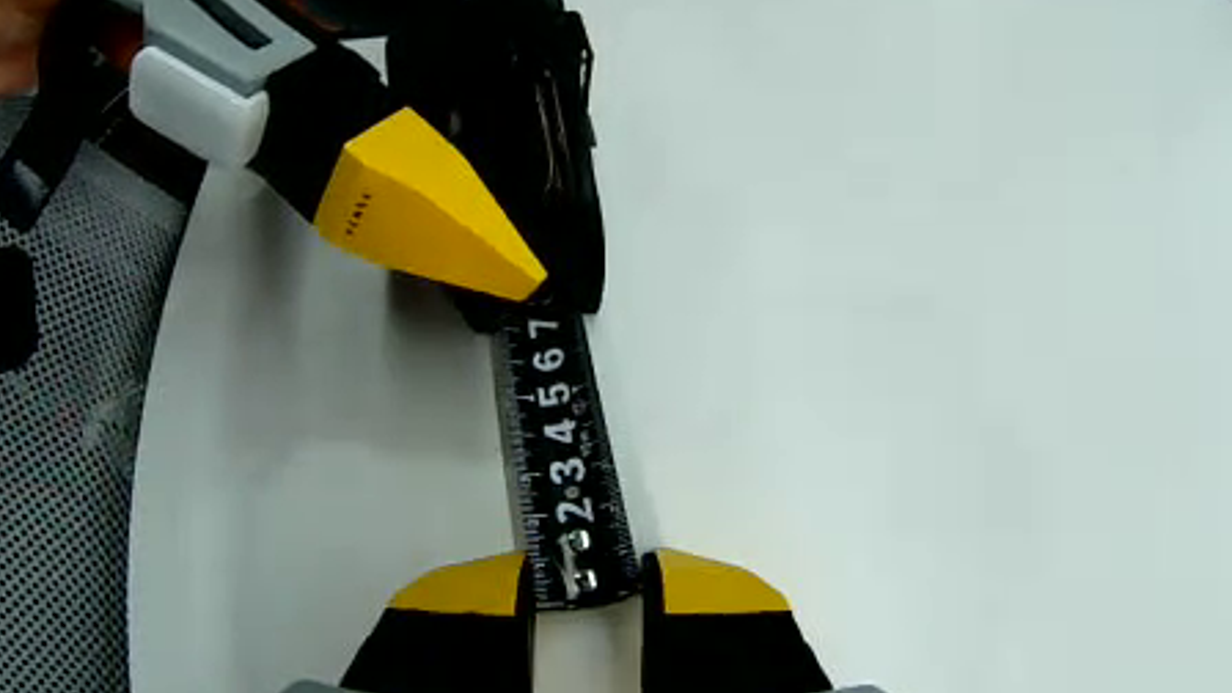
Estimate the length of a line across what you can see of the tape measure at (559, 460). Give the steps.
Actual size ≈ 2.2 cm
Edge pixels: (510, 472), (609, 449)
Apparent size = √((609 - 510)² + (472 - 449)²) = 102 px
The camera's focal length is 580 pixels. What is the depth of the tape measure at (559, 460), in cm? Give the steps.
Depth = focal length × actual size / apparent size = 580 × 2.2 / 102 = 12.5 cm
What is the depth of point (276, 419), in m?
0.157
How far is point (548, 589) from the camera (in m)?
0.103
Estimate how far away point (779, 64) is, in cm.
22.9
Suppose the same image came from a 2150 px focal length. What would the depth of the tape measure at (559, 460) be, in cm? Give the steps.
Depth = focal length × actual size / apparent size = 2150 × 2.2 / 102 = 46.4 cm
